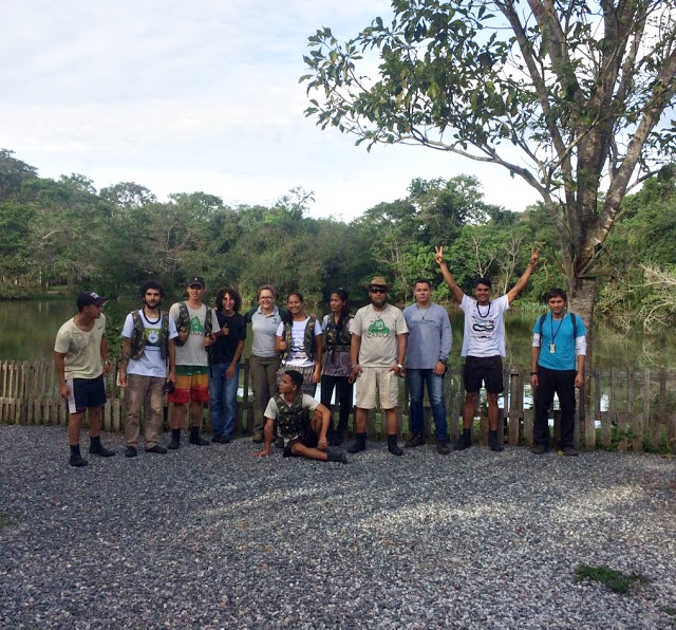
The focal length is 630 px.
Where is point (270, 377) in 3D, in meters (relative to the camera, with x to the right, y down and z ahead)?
(-0.73, 0.69, 6.87)

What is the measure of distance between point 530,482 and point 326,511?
6.28ft

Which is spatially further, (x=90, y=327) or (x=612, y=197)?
(x=612, y=197)

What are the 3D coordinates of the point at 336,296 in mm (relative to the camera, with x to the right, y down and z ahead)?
(-17, -198, 6742)

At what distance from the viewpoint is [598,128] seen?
7.01m

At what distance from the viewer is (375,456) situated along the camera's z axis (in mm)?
6309

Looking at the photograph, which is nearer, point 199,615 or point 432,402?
point 199,615

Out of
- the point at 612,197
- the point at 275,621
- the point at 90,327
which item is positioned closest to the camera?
the point at 275,621

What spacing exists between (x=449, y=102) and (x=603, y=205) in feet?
7.25

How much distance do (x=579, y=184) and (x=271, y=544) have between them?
16.7 ft

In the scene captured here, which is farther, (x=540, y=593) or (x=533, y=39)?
(x=533, y=39)

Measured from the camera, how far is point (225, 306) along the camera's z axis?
676 cm

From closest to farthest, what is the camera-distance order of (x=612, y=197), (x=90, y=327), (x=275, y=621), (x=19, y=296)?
1. (x=275, y=621)
2. (x=90, y=327)
3. (x=612, y=197)
4. (x=19, y=296)

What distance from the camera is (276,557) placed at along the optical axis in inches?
148

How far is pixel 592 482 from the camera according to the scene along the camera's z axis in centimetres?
544

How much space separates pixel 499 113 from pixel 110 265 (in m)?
36.3

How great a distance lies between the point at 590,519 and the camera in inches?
177

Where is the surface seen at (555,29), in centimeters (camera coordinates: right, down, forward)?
(248, -326, 718)

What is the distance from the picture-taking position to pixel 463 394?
22.4 ft

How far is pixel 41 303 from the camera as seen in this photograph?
41.7 meters

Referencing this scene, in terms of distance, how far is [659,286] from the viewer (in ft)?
72.6

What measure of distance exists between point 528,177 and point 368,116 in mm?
1958

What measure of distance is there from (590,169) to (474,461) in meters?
3.65
